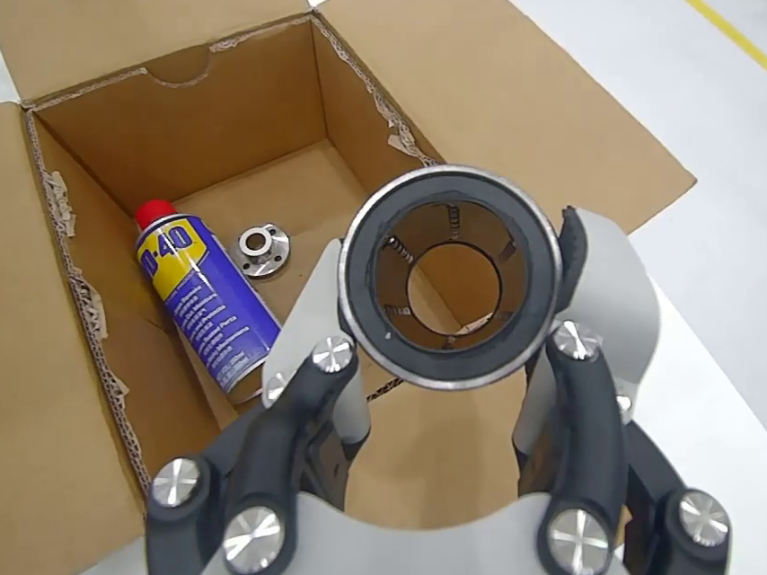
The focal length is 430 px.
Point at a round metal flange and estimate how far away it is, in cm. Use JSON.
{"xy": [264, 247], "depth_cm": 39.6}
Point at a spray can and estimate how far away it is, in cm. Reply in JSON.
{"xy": [212, 303], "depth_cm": 32.7}
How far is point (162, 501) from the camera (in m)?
0.071
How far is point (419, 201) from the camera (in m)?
0.108
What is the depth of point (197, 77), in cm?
34.6
